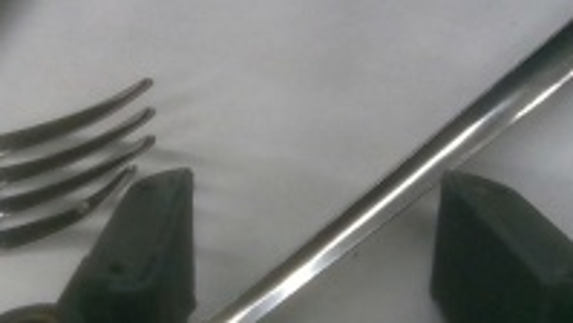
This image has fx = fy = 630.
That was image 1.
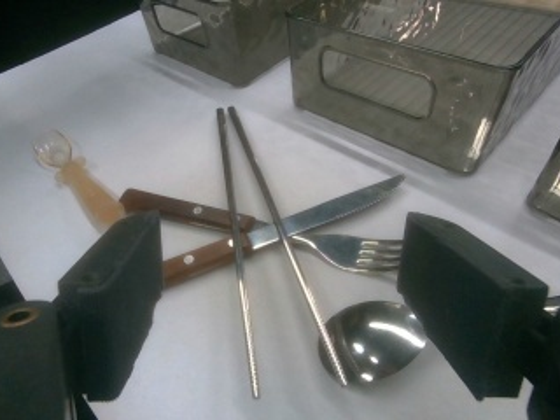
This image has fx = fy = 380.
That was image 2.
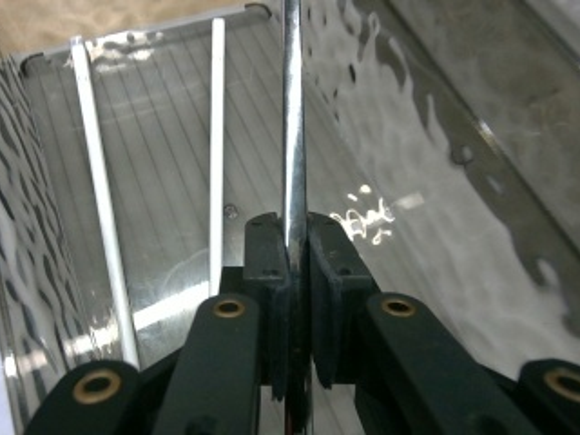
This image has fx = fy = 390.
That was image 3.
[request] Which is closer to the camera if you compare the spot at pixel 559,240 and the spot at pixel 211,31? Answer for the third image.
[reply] the spot at pixel 559,240
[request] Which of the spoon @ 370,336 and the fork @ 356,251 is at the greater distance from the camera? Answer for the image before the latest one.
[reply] the fork
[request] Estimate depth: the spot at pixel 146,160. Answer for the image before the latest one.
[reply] roughly 29.5 centimeters
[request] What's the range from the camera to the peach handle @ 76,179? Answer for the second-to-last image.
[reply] roughly 27.5 centimeters
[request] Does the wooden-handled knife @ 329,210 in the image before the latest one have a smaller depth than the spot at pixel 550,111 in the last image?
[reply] no
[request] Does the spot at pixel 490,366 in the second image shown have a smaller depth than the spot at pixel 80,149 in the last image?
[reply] yes
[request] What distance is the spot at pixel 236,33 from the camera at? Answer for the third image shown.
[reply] roughly 23.5 centimeters
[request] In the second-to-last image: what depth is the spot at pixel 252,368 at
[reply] roughly 17.8 centimeters
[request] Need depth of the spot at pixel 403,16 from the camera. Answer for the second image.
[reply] roughly 39.6 centimeters
